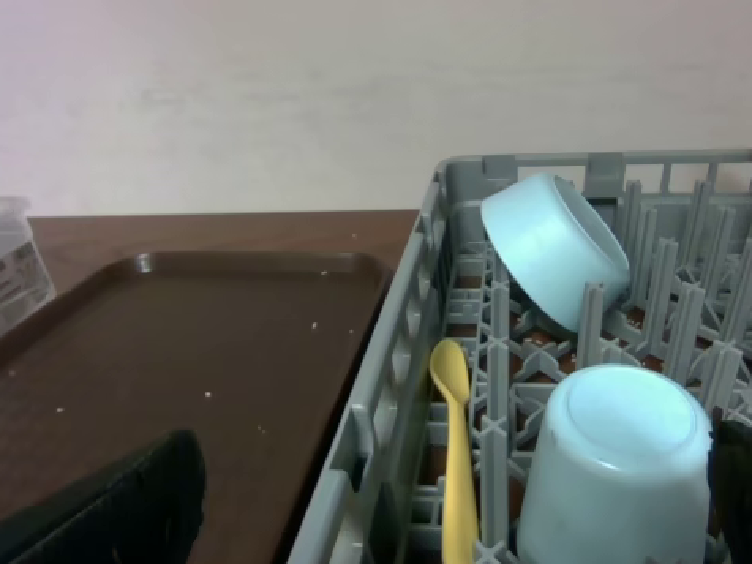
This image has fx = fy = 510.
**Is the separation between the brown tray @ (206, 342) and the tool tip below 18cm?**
nope

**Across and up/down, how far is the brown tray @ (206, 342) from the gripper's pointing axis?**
It's 19.5cm left and 14.4cm down.

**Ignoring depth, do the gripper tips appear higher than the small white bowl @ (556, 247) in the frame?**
Nope.

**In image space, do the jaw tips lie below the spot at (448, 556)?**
Nope.

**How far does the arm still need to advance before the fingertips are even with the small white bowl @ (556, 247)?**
Roughly 22.5cm ahead of the tips.

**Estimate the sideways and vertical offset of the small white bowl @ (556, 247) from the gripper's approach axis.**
Move the gripper 6.7cm right and 4.0cm down.

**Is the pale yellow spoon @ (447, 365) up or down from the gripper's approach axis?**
It's down.

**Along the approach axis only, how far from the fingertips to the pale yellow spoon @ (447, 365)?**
20.6cm forward.

